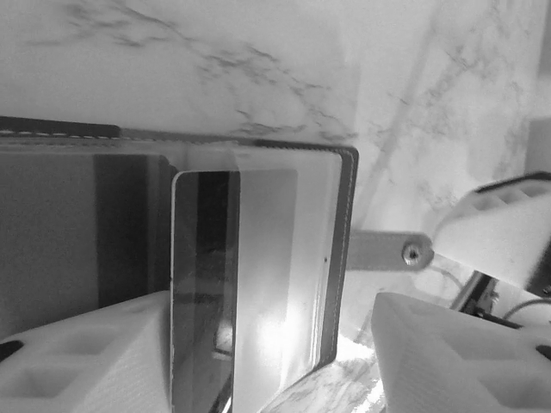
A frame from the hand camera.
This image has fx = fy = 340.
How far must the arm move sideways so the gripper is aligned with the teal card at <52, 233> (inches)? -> 2 in to the left.
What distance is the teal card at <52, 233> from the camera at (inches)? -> 3 in.
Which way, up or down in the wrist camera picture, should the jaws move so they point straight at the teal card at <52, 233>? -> Up.
